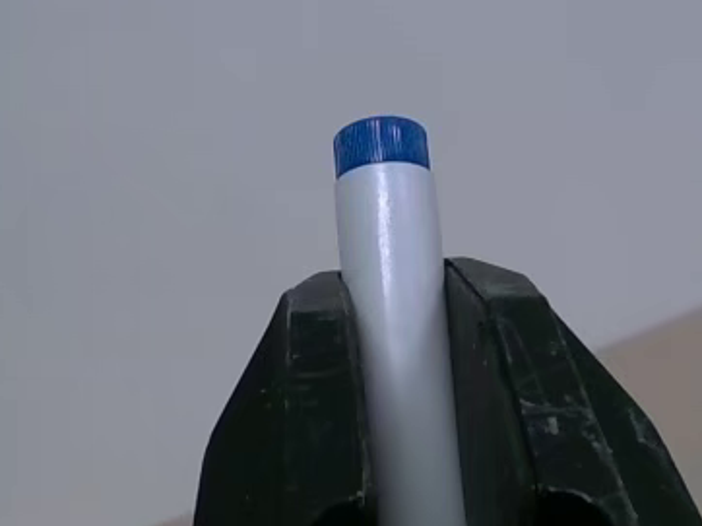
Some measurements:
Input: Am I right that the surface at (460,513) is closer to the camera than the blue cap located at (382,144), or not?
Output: yes
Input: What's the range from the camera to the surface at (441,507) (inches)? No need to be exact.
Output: about 3 inches
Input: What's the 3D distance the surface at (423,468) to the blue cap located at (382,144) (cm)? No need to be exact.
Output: about 4 centimetres
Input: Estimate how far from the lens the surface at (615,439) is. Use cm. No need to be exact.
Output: about 7 centimetres
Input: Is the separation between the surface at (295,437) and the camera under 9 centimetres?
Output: yes
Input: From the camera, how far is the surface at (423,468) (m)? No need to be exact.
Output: about 0.08 metres
